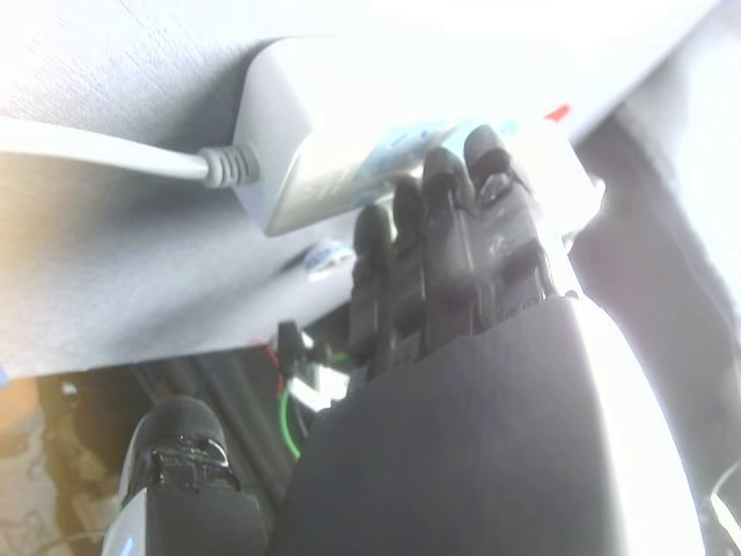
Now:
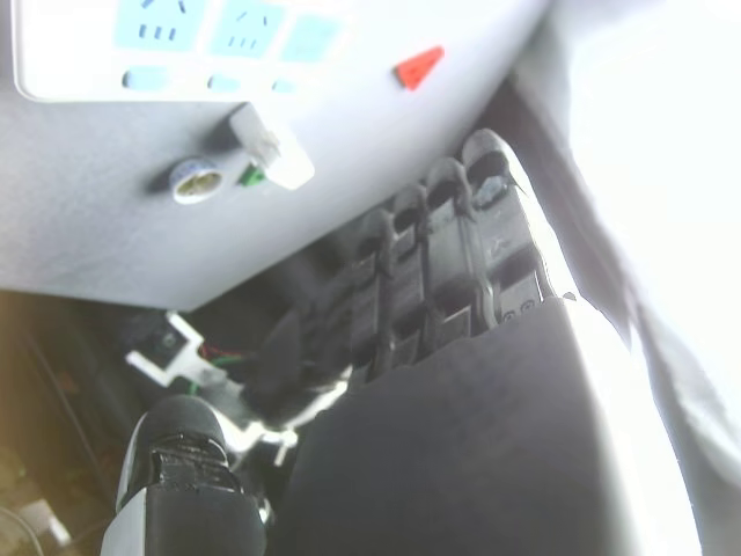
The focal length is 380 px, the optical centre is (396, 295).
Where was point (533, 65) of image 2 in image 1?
[645, 98]
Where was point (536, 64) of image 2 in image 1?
[650, 97]
